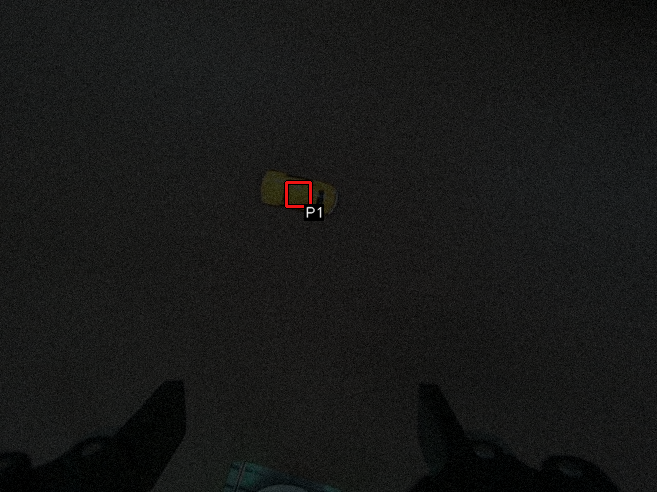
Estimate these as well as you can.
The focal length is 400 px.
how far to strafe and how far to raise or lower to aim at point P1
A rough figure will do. left: 1 in and up: 3 in
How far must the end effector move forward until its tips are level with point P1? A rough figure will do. roughly 16 in
